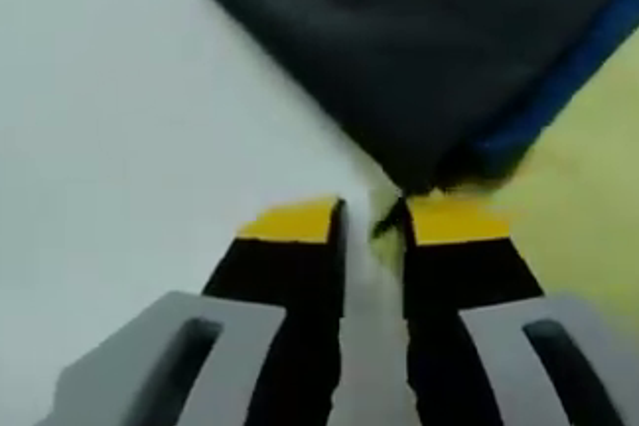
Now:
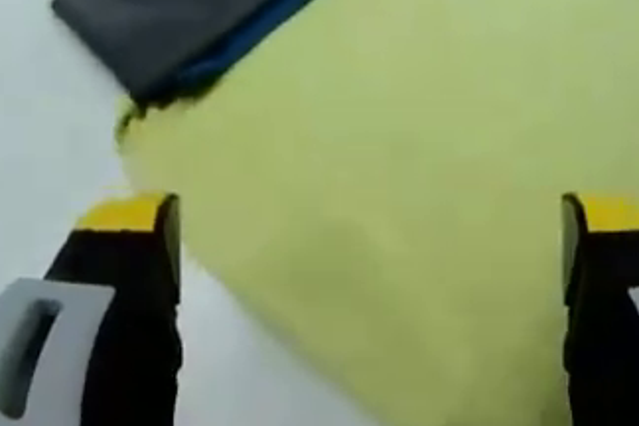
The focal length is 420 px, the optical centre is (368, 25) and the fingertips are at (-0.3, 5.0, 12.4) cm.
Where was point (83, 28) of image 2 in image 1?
[267, 26]
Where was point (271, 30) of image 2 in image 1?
[573, 92]
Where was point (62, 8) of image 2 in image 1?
out of view
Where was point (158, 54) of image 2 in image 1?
[425, 98]
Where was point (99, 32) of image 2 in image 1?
[307, 39]
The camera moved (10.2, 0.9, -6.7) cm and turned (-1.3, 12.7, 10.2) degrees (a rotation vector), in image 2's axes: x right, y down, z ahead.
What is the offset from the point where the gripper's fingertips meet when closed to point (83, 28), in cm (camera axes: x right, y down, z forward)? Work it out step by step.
Match in image 1: (267, 26)
Lens distortion: too large to triangulate
Estimated depth ≈ 23.1 cm
Right of the camera ≈ -18.8 cm
Down from the camera ≈ 0.2 cm
From the fingertips = (right, down, depth) - fingertips = (-18.8, 0.2, 23.1) - (-0.3, 5.0, 12.4) = (-18.5, -4.8, 10.7) cm
Between the fingers? no
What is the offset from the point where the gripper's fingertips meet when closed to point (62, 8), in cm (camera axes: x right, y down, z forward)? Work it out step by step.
Match in image 1: out of view, so can't triangulate
Estimated depth ≈ 24.5 cm
Right of the camera ≈ -22.2 cm
Down from the camera ≈ -1.2 cm
From the fingertips = (right, down, depth) - fingertips = (-22.2, -1.2, 24.5) - (-0.3, 5.0, 12.4) = (-21.9, -6.2, 12.1) cm
Between the fingers? no
